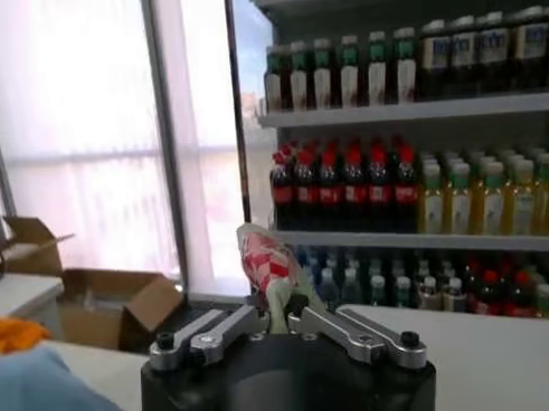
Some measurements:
1. Which is the more faraway one, point (172, 214) or point (371, 24)?
point (172, 214)
2. What's the depth to point (51, 250)? (Unit: m)
2.08 m
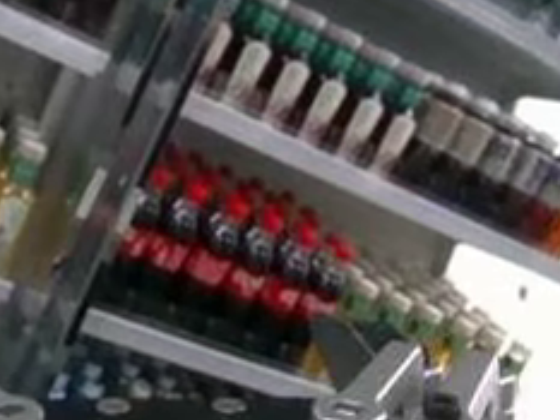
3. Which is the more faraway one, point (56, 366) or point (301, 366)?
point (301, 366)
4. What's the depth to point (503, 159)? (Unit: m)
1.48 m
